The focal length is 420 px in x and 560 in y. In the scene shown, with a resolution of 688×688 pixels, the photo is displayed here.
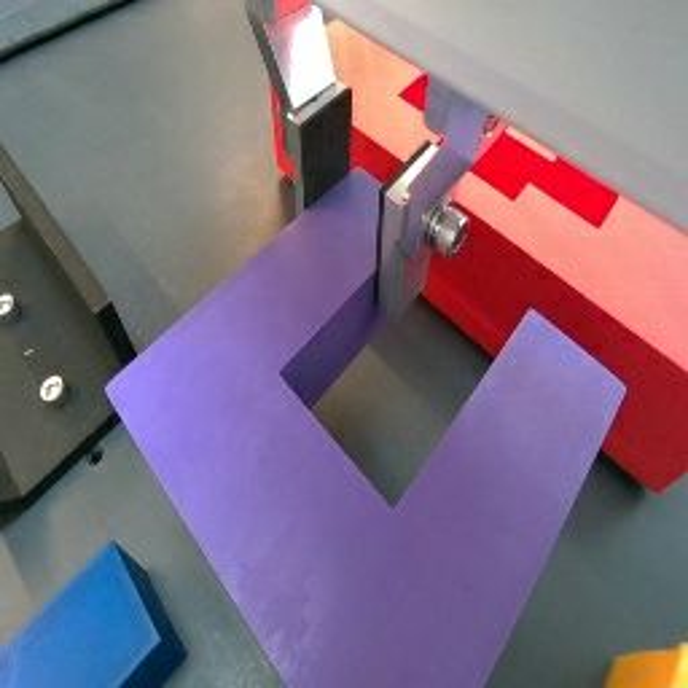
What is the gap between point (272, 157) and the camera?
0.269 meters

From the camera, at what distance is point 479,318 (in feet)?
0.636

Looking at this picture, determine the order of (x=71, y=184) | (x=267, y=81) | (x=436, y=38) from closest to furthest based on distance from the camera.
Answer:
(x=436, y=38) < (x=71, y=184) < (x=267, y=81)

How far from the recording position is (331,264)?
0.464 feet

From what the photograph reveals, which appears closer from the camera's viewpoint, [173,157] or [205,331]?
[205,331]

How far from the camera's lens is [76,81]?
303 mm

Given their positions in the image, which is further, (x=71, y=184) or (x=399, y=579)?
(x=71, y=184)

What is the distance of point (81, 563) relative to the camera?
0.159 meters

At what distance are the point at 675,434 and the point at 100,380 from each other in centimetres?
23.2

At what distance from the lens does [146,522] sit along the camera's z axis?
166 mm

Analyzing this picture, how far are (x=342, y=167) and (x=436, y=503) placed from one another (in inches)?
3.92

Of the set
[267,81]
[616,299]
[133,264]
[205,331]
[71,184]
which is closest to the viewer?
[205,331]

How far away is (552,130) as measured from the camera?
0.064m

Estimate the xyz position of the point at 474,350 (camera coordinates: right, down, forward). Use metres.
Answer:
(0.068, 0.003, 0.206)

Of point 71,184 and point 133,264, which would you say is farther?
point 71,184

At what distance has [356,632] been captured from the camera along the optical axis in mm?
91

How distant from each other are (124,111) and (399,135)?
0.677 feet

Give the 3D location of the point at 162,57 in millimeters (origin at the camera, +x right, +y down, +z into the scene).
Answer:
(-134, -165, 320)

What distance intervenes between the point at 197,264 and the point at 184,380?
11.8 centimetres

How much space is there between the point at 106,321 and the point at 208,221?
0.325ft

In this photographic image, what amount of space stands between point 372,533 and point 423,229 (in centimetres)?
6.6

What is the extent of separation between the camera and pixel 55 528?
0.164 m

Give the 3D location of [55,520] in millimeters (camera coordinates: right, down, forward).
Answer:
(-112, 53, 165)
